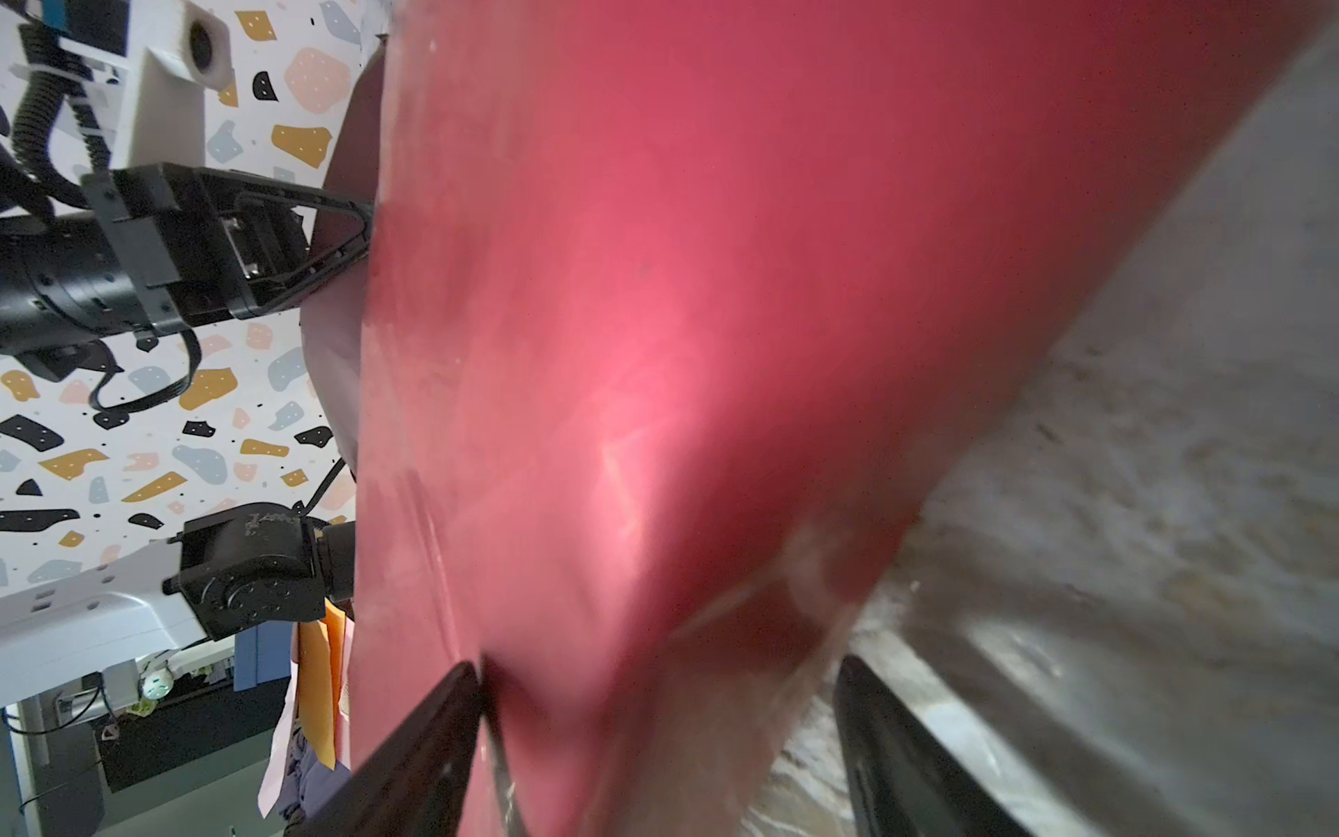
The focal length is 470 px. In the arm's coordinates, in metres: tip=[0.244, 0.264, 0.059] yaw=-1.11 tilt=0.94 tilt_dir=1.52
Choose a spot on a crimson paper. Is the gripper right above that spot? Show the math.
Crimson paper: at (653, 326)
Spot straight below the gripper: (655, 682)
Offset right in the image ≈ 0.031 m
Offset up in the image ≈ 0.062 m
Image right, in the arm's axes = (cos(yaw), sin(yaw)) = (cos(-1.11), sin(-1.11)) = (0.445, -0.896)
Image up, in the arm's axes = (-sin(yaw), cos(yaw)) = (0.896, 0.445)
Move = offset right × image right + offset up × image up = 0.031 × (0.445, -0.896) + 0.062 × (0.896, 0.445) = (0.069, 0.000) m
Target = tip + move = (0.244, 0.264) + (0.069, 0.000) = (0.313, 0.264) m
Distance to move = √(0.069² + 0.000²) = 0.069 m
Lined up (within 0.02 m)? 0.069 ≥ 0.02, so no
